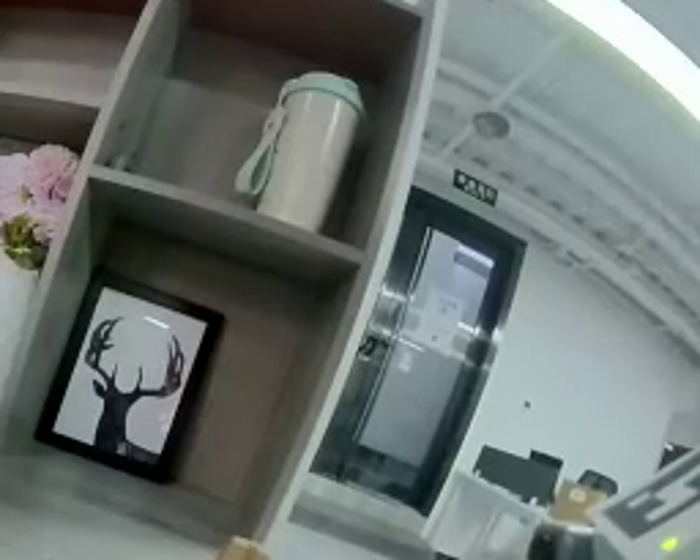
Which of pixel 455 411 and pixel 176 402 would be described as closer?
pixel 176 402

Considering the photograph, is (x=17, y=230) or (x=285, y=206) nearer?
(x=17, y=230)

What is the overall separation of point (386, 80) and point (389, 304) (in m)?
2.965

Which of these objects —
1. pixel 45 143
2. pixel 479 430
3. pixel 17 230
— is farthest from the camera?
pixel 479 430

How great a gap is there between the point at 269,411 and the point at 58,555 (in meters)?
0.297

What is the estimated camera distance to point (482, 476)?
2947 millimetres

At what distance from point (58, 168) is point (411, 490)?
3516 millimetres

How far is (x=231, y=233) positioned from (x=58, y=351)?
21.2 cm

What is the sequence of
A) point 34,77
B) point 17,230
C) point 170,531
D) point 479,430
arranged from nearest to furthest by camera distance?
point 170,531, point 17,230, point 34,77, point 479,430

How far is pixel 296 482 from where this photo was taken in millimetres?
333

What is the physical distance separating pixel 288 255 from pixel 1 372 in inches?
12.29

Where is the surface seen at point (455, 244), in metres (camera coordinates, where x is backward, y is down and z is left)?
(-3.686, -0.292, -0.842)

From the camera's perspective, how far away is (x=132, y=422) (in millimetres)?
370

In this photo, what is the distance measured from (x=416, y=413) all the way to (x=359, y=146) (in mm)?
3153

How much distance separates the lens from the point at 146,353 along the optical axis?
1.297ft

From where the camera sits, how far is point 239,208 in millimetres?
346

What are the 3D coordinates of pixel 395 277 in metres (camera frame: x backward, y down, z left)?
(-3.489, -0.023, -0.346)

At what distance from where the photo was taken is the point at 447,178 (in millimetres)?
3359

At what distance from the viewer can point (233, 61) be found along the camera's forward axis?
0.509 metres

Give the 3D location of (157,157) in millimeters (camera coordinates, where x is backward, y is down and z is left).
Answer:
(-455, -153, 206)

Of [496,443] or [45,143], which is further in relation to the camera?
[496,443]

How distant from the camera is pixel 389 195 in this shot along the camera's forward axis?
1.296 feet

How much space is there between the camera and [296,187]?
422mm
